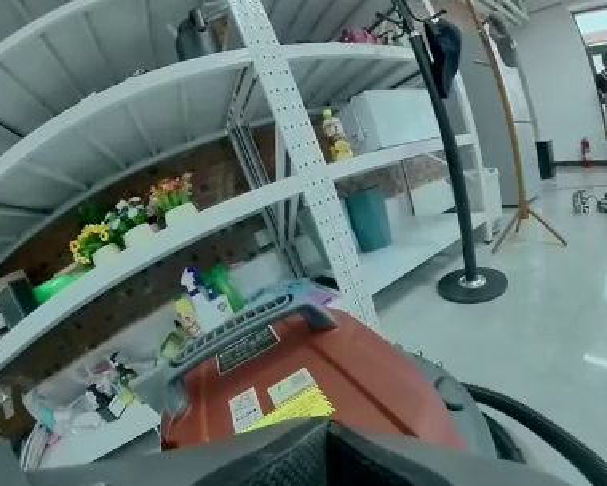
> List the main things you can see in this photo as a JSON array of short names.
["red machine with a grey handle", "white metal shelves", "potted flowers", "spray bottle", "pump bottles", "yellow bottle", "teal bin", "white box", "black coat stand", "wooden coat stand", "fire extinguisher"]
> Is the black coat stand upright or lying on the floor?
Upright
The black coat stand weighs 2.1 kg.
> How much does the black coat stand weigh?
2.1 kg
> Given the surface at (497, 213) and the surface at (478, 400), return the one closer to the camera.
Between the surface at (497, 213) and the surface at (478, 400), the one closer to the camera is the surface at (478, 400).
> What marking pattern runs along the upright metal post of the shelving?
Rows of small holes
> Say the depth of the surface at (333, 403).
The surface at (333, 403) is at a depth of 118 mm.
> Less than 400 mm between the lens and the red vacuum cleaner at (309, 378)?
Yes
